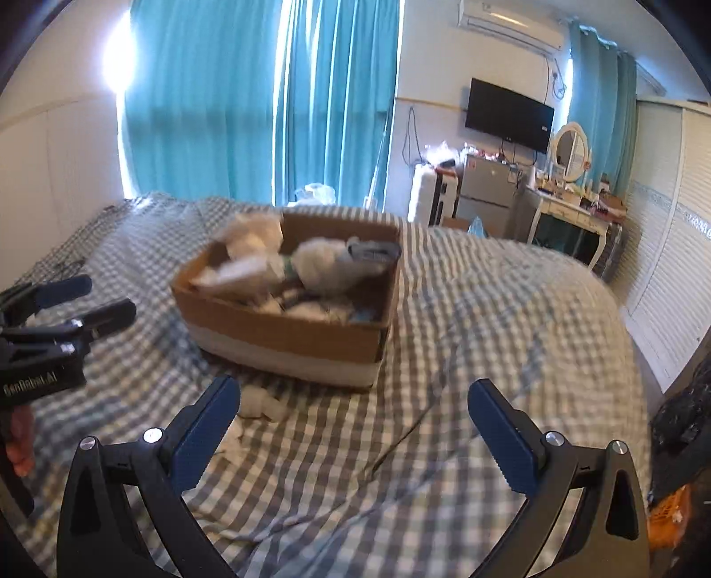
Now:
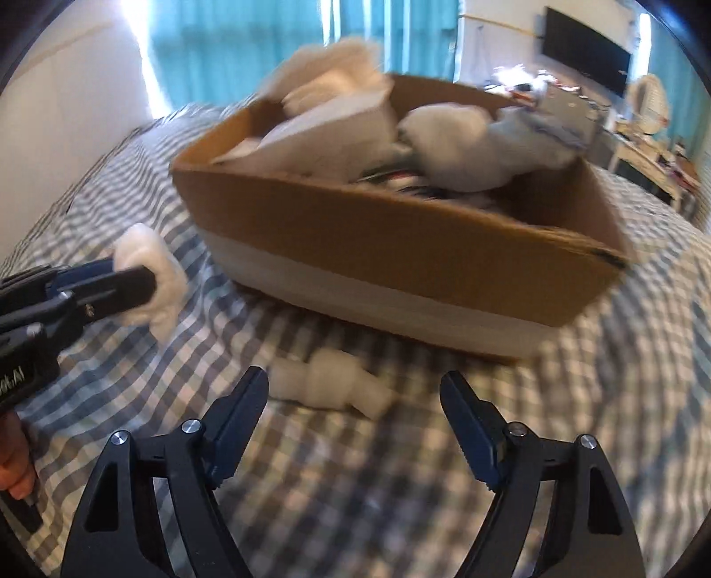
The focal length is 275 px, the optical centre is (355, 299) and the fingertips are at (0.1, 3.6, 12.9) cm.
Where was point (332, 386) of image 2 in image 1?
[252, 406]
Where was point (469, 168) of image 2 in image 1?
[325, 282]
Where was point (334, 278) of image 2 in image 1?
[253, 346]
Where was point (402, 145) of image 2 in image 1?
[291, 272]
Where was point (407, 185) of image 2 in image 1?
[293, 295]
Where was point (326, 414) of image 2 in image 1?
[251, 420]
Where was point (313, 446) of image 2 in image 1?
[245, 433]
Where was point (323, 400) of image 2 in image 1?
[249, 413]
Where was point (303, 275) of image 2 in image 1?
[239, 345]
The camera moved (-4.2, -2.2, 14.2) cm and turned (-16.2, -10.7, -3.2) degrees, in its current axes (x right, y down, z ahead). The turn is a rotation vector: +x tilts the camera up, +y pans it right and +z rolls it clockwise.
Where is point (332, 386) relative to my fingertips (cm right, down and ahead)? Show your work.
In image 1: (252, 406)
Lens distortion: too large to triangulate
Depth ≈ 13.1 cm
Right of the camera ≈ -1.2 cm
Down from the camera ≈ 4.3 cm
Offset = (right, down, depth) - fingertips = (-1.2, 4.3, 13.1) - (0.1, 3.6, 12.9) = (-1.3, 0.7, 0.2) cm
Between the fingers? yes
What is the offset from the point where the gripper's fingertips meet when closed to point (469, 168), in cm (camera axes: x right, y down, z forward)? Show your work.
In image 1: (325, 282)
Lens distortion: too large to triangulate
Depth ≈ 14.2 cm
Right of the camera ≈ 6.9 cm
Down from the camera ≈ -7.9 cm
Offset = (right, down, depth) - fingertips = (6.9, -7.9, 14.2) - (0.1, 3.6, 12.9) = (6.8, -11.5, 1.3) cm
Between the fingers? no
